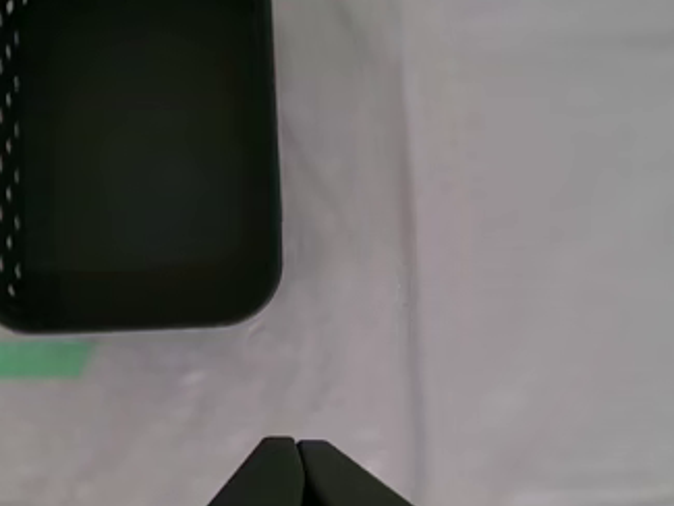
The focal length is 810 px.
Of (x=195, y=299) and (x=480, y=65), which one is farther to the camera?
(x=480, y=65)

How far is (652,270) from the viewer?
1.380ft

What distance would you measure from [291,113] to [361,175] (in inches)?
1.90

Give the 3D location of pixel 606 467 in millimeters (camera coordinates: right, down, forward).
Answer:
(129, 104, 401)

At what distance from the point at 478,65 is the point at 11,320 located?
0.26 m

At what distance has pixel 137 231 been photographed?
0.40m

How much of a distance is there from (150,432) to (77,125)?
162mm

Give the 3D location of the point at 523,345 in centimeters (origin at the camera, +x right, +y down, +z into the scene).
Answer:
(9.0, 4.6, 40.8)

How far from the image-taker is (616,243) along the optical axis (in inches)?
16.60

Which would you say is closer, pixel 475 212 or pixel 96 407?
pixel 96 407

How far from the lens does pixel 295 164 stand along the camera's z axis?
416 millimetres

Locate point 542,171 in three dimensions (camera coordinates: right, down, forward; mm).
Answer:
(101, -40, 426)

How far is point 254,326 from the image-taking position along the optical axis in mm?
399

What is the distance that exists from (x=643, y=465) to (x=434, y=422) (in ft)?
0.34

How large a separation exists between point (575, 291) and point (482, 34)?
0.14m

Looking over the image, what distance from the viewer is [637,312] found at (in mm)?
416

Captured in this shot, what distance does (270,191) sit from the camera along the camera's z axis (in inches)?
14.02

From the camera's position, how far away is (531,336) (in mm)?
409

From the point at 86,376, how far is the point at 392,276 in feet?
0.53

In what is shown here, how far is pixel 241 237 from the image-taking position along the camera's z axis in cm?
40.5
